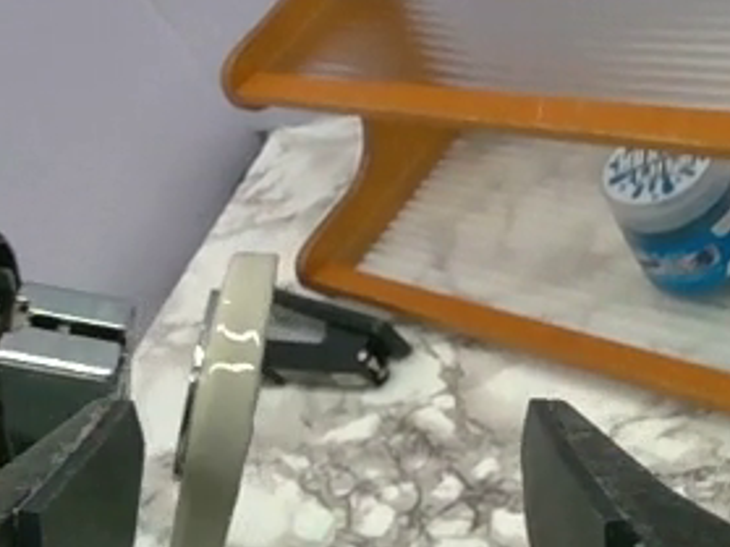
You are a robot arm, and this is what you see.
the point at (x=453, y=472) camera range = 626 millimetres
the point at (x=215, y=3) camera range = 916 millimetres
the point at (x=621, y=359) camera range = 589 millimetres
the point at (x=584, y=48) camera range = 571 millimetres
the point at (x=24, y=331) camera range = 159 millimetres
